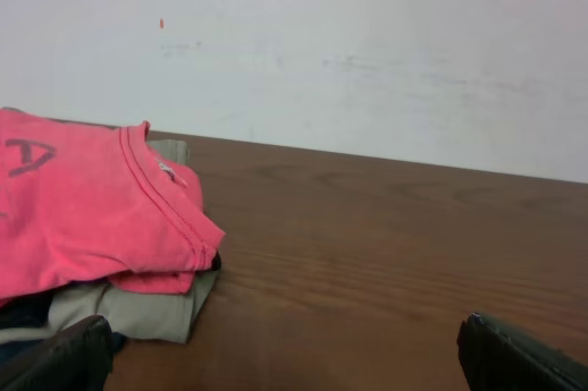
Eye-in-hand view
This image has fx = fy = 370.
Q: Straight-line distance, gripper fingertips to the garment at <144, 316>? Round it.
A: 19 centimetres
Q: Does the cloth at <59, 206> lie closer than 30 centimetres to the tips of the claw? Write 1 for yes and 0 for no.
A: 1
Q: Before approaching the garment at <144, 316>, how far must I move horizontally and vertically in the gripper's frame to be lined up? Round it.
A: left: 10 centimetres / down: 11 centimetres
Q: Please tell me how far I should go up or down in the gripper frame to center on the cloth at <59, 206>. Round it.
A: down: 3 centimetres
